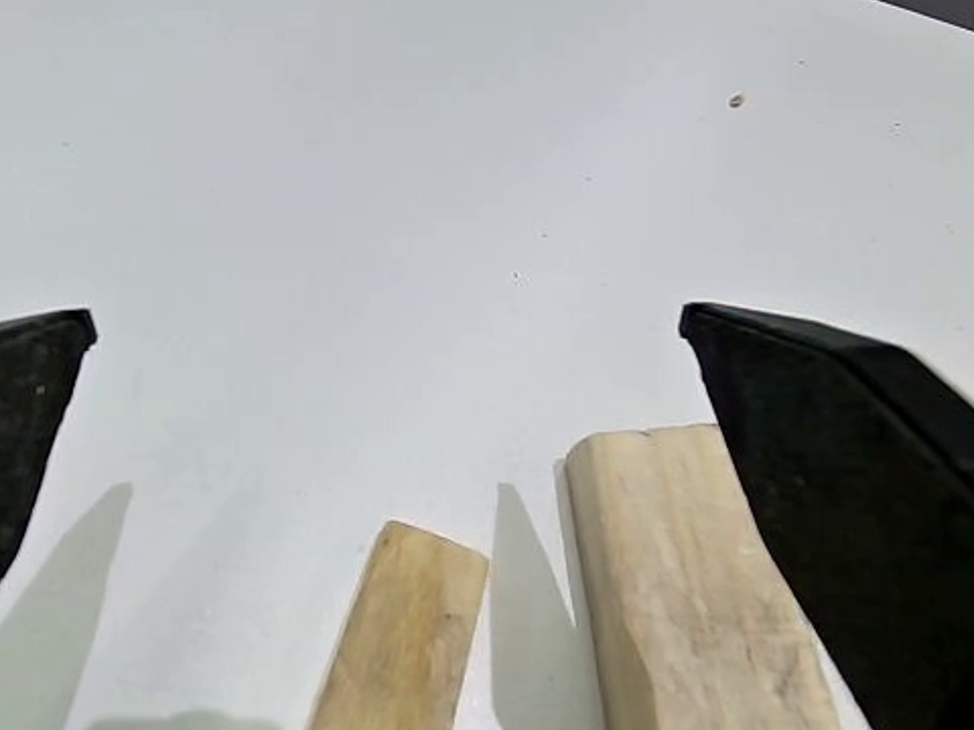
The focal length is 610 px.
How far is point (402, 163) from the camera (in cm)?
23.1
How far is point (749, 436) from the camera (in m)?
0.081
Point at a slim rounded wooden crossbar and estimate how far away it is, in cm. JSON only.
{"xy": [394, 651], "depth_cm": 12.5}
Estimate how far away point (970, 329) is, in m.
0.198
